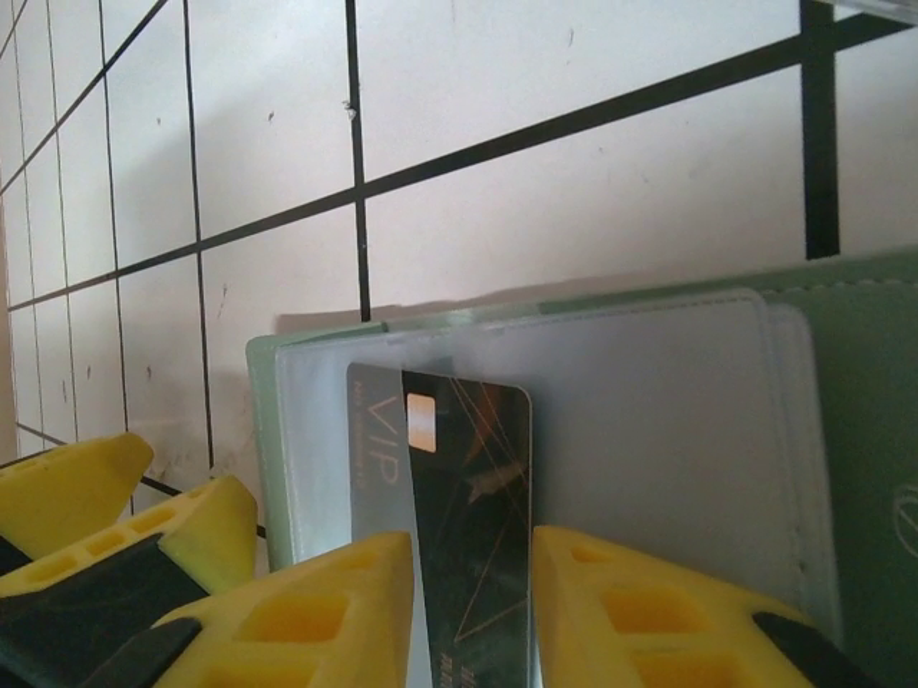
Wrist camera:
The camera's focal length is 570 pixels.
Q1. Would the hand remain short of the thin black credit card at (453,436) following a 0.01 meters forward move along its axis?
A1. Yes

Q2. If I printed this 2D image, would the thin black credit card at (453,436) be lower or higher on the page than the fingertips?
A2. Higher

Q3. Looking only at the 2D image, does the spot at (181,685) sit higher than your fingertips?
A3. No

